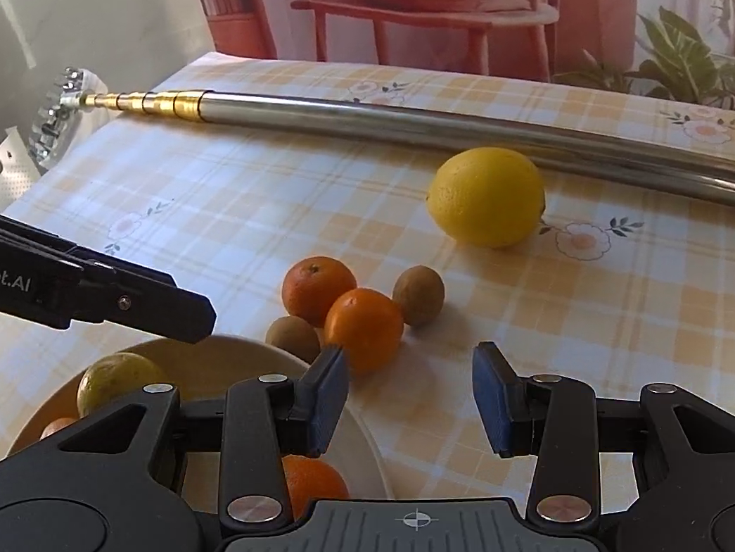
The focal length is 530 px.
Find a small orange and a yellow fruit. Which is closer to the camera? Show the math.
Small orange: at (362, 322), depth ≈ 22.2 cm
Yellow fruit: at (487, 192), depth ≈ 25.8 cm
Depths: 22.2 < 25.8
Closer to the camera: small orange
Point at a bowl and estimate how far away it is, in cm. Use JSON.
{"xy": [206, 367], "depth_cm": 22.7}
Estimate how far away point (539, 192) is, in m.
0.262
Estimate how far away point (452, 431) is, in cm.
20.9
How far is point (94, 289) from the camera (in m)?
0.141
